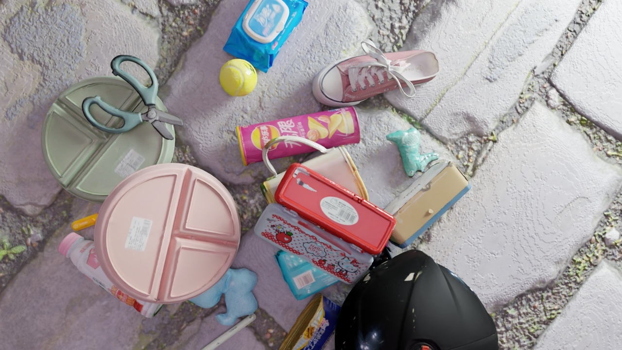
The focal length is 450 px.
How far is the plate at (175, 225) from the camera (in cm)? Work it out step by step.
Opposite edges: (94, 233), (240, 233)
Actual size: about 23.4 cm
Size in pixels = 240 - 94 = 146 px
Distance = focal length * actual size / size in pixels = 450 * 23.4 / 146 = 72.1 cm
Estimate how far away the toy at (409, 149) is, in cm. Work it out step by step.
Opposite edges: (400, 130), (423, 172)
Actual size: about 8.9 cm
Size in pixels = sqrt((423 - 400)^2 + (172 - 130)^2) = 48 px
Distance = focal length * actual size / size in pixels = 450 * 8.9 / 48 = 83.4 cm
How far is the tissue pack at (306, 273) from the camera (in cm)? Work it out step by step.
Opposite edges: (277, 252), (334, 284)
Actual size: about 11.8 cm
Size in pixels = sqrt((334 - 277)^2 + (284 - 252)^2) = 65 px
Distance = focal length * actual size / size in pixels = 450 * 11.8 / 65 = 81.7 cm
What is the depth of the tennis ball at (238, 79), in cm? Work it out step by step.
Opposite edges: (219, 77), (257, 77)
Actual size: about 6.8 cm
Size in pixels = 257 - 219 = 38 px
Distance = focal length * actual size / size in pixels = 450 * 6.8 / 38 = 80.5 cm
